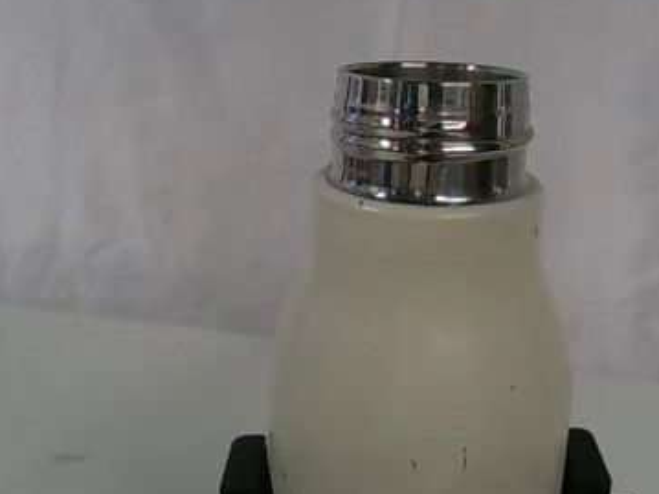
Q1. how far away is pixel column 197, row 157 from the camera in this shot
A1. I'd say 57.6 centimeters.

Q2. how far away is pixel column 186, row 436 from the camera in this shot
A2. I'd say 41.7 centimeters.

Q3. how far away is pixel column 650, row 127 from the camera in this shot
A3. I'd say 47.6 centimeters.

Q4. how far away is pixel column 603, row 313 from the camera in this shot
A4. I'd say 52.4 centimeters.

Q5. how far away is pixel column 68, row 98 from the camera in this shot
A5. I'd say 59.1 centimeters.

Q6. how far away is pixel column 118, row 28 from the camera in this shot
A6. I'd say 56.0 centimeters.

